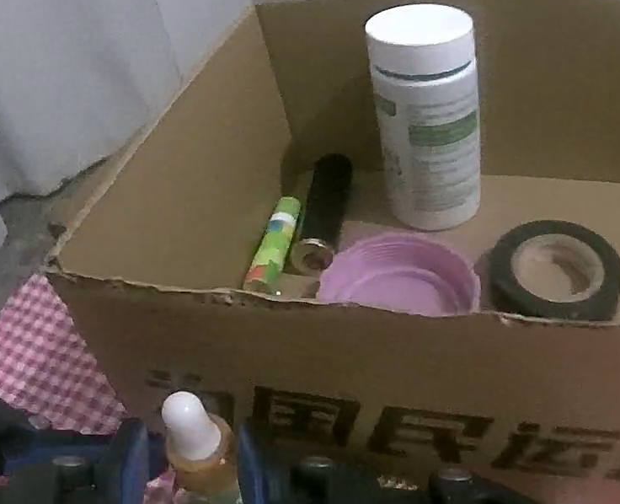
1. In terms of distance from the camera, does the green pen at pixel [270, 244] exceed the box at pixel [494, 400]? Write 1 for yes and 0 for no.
1
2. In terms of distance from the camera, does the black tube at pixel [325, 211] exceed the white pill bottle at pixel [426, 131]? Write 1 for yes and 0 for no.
1
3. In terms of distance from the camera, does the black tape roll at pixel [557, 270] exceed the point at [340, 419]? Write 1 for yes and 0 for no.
1
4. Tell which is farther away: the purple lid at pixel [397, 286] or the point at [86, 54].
The point at [86, 54], by depth.
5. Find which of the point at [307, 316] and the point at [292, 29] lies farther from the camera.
The point at [292, 29].
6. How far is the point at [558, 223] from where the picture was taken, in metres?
That's 0.290 metres.
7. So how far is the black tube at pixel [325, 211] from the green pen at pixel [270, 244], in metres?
Just about 0.035 metres.
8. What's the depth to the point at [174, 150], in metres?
Close to 0.256 metres.
